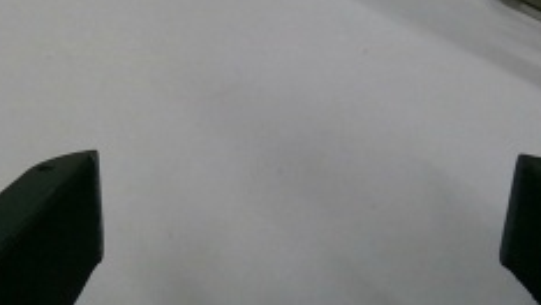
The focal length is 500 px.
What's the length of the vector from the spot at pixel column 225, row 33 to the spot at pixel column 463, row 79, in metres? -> Roughly 0.087 metres.
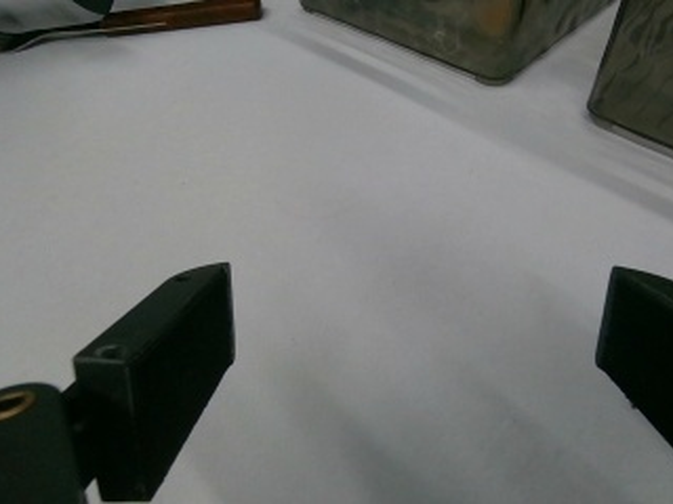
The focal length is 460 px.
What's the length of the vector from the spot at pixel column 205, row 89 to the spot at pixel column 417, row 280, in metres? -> Roughly 0.161 metres.
